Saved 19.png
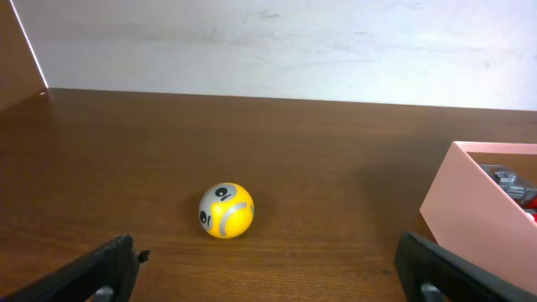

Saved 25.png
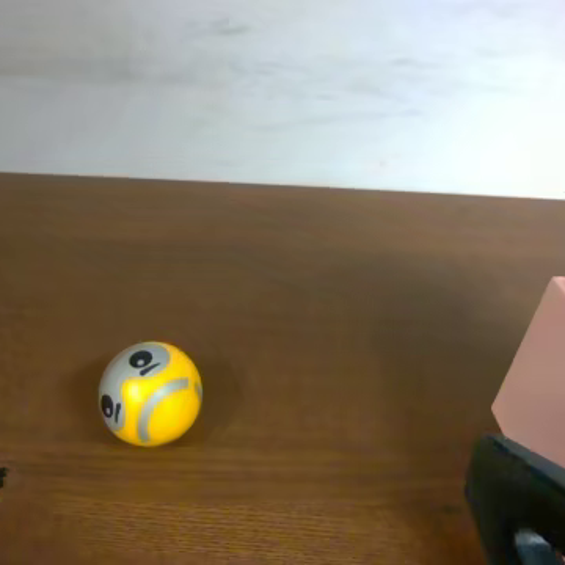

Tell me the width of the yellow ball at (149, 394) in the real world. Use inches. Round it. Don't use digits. Two inches.
